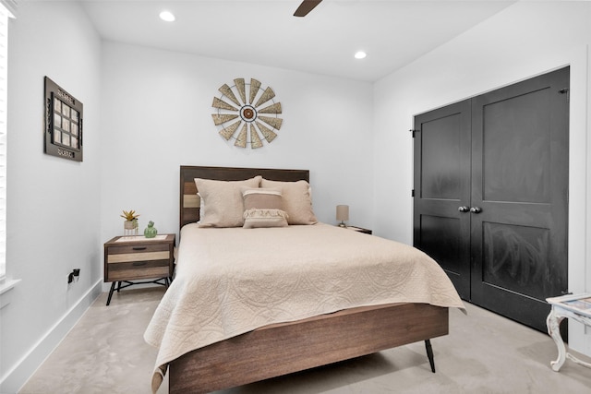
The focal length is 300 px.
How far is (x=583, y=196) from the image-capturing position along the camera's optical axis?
6.88 feet

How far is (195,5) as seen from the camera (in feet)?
8.55

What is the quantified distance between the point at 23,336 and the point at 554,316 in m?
3.09

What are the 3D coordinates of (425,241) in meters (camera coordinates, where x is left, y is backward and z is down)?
(-1.51, -3.53, 0.52)

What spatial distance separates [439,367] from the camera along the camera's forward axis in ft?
6.13

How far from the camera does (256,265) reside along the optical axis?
1515 mm

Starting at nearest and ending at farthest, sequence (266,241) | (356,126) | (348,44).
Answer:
(266,241), (348,44), (356,126)

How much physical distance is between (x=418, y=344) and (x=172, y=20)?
3.46 metres

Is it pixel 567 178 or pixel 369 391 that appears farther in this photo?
pixel 567 178

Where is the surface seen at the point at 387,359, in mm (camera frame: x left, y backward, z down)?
(-596, -1965, 1055)

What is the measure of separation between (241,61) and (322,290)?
315 cm

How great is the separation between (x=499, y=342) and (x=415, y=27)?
282cm

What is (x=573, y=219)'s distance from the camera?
2141 millimetres

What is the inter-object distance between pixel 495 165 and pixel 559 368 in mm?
1606

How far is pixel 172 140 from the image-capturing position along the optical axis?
3.48m

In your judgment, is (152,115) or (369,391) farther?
(152,115)

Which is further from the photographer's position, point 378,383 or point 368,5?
point 368,5

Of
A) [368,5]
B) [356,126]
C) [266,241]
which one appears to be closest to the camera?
[266,241]

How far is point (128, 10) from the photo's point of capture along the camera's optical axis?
2.69 metres

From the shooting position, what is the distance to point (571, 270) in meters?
2.16

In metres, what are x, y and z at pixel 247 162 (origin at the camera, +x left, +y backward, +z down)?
(0.60, -3.79, -0.43)

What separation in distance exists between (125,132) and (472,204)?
3.69 m

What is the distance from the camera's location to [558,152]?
2.25 meters
